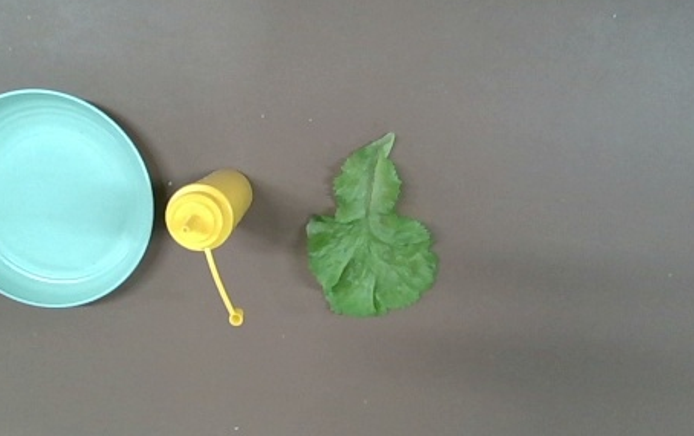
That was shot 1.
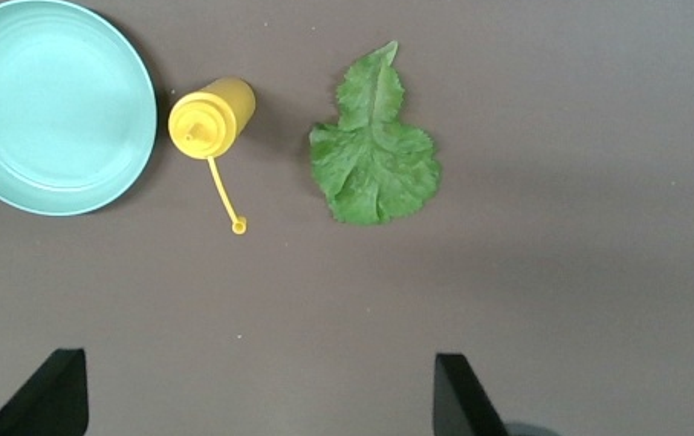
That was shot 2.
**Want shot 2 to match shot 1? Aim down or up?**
up

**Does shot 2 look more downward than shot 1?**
yes

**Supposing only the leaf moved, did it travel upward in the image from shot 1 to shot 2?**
yes

